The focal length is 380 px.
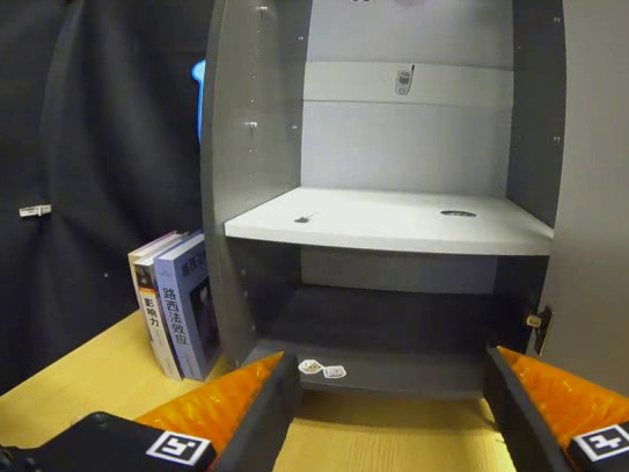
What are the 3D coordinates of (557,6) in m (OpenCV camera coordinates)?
(0.268, -0.297, 0.279)

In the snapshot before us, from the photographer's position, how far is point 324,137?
0.63m

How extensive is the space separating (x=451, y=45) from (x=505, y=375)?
1.987 ft

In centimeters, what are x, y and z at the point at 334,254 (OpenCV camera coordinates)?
(3.6, 4.0, 70.1)

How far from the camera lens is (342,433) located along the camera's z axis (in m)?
0.47

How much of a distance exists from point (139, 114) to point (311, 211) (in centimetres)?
69.6

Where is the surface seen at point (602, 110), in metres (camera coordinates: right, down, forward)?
(0.233, -0.112, 0.220)

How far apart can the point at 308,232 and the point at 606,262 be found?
0.29 metres

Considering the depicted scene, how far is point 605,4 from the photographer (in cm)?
17.5

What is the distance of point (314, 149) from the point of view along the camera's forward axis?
25.14 inches

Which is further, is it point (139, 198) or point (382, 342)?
point (139, 198)

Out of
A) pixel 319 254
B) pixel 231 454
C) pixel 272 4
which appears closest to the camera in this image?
pixel 231 454

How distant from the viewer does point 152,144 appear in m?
0.89

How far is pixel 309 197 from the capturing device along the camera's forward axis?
1.865ft

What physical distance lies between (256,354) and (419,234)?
0.29 m

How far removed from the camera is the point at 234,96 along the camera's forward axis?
1.253ft

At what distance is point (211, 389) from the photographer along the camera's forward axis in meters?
0.12

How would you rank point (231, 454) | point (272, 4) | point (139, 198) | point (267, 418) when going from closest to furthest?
point (231, 454)
point (267, 418)
point (272, 4)
point (139, 198)

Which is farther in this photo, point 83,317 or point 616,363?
point 83,317

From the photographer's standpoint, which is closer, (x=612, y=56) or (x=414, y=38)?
(x=612, y=56)

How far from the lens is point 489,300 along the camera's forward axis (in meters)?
0.61

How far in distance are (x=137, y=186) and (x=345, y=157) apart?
62.7 cm

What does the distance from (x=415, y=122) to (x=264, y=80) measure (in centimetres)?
27.2
